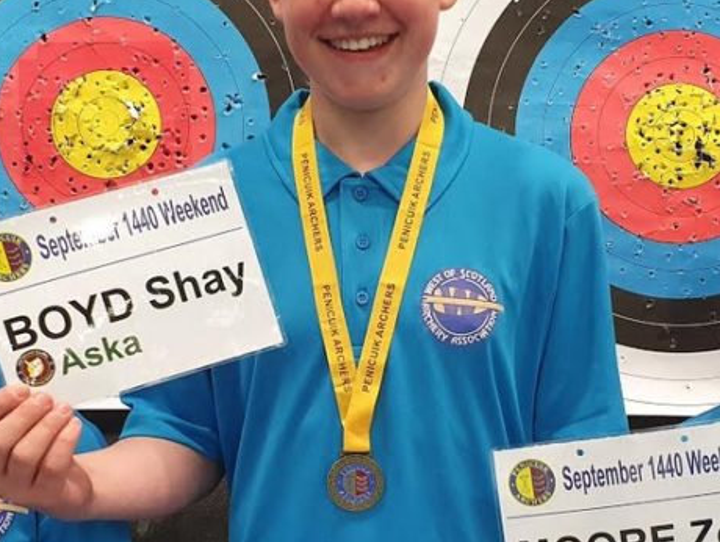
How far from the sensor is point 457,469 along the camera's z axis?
3.88ft

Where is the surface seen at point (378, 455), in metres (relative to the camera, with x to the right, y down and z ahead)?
(0.02, 0.19, 1.19)

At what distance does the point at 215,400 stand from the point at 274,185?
24 cm

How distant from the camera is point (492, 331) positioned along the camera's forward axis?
3.93ft

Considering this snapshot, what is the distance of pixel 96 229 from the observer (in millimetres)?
1098

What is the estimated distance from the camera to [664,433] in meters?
1.07

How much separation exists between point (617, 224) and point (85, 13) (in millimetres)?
889

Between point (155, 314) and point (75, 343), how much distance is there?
0.08 meters

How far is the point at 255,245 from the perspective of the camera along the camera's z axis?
123 centimetres

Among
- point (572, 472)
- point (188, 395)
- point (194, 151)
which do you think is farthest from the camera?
point (194, 151)

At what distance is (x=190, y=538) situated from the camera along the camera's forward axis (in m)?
1.66

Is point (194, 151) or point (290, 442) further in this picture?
point (194, 151)

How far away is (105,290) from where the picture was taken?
1092 mm

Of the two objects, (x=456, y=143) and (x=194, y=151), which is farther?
(x=194, y=151)

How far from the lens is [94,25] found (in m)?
1.87

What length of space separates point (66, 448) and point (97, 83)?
0.94 m

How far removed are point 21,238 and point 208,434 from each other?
0.32 metres

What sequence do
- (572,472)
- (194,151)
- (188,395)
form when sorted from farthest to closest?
1. (194,151)
2. (188,395)
3. (572,472)

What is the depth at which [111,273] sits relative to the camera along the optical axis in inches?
43.1

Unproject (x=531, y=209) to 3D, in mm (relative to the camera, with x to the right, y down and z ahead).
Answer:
(178, -63, 1241)

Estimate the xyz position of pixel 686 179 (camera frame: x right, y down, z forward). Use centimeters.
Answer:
(51, -14, 189)

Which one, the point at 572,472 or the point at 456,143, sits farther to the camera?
the point at 456,143

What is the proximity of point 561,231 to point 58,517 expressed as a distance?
1.93ft
